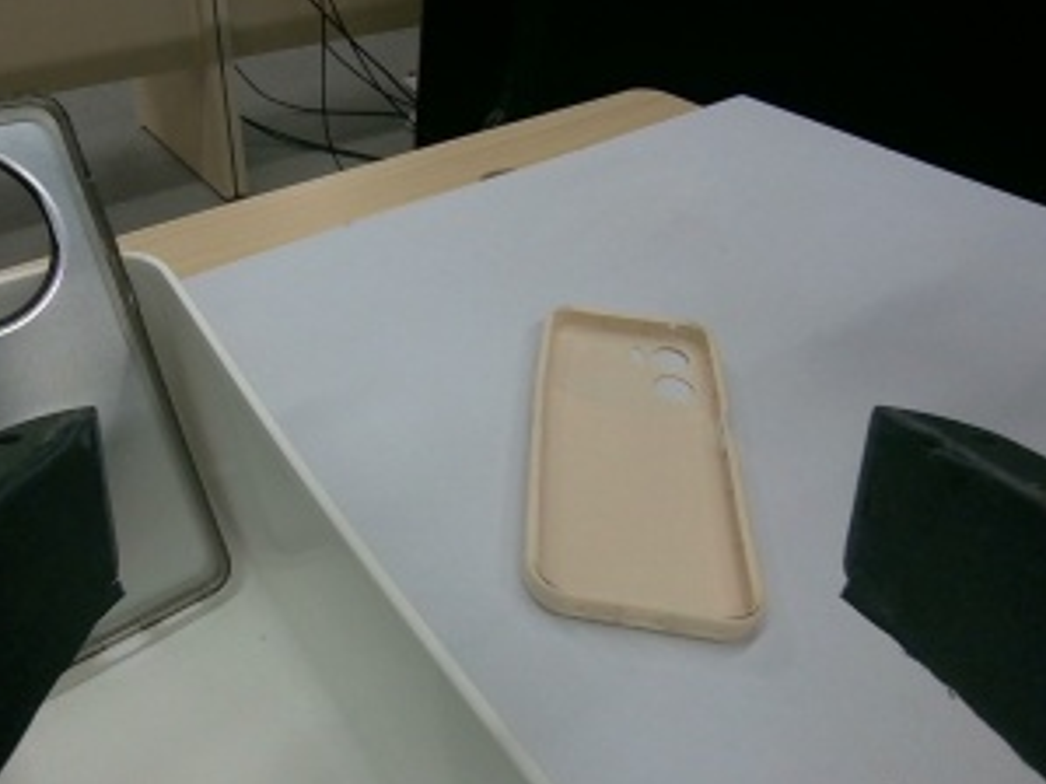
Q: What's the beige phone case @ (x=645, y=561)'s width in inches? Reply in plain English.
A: Just about 3.2 inches.
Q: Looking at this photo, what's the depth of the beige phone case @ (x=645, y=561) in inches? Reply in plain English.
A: The beige phone case @ (x=645, y=561) sits about 10.9 inches away.
